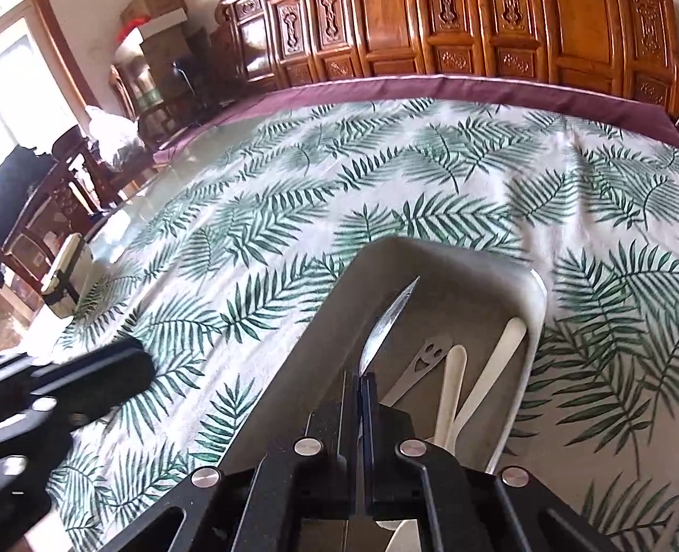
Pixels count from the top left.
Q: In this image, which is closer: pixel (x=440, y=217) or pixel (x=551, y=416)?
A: pixel (x=551, y=416)
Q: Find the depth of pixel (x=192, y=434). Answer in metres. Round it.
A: 0.22
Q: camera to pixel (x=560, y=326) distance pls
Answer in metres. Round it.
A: 0.19
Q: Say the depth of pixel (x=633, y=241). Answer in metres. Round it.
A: 0.21
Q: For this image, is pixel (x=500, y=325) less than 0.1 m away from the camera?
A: No
